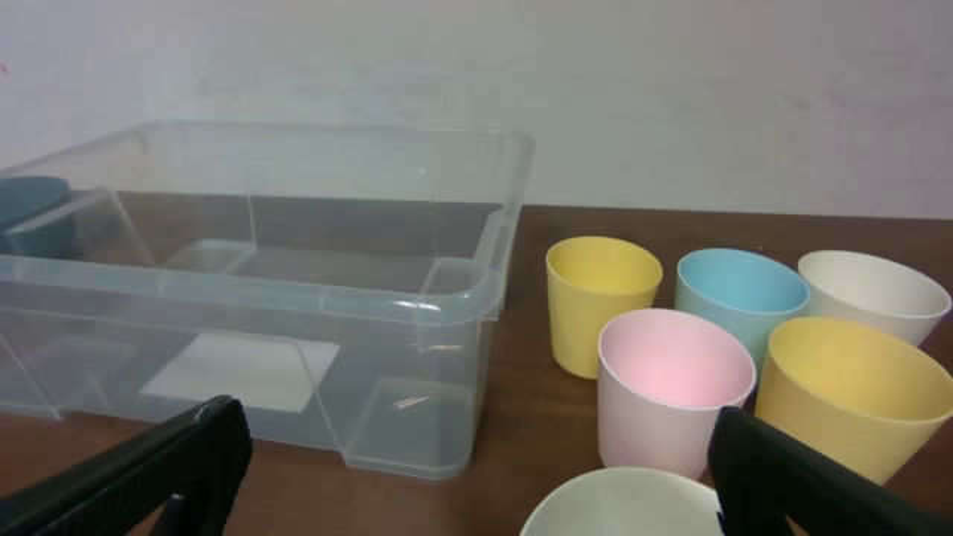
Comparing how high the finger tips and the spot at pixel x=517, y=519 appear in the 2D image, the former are higher.
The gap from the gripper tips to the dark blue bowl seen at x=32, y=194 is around 42.5 centimetres.
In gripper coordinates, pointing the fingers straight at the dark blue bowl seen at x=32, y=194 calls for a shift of 32.7 centimetres to the left and 2.7 centimetres down.
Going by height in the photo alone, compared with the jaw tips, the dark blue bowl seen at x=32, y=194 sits higher.
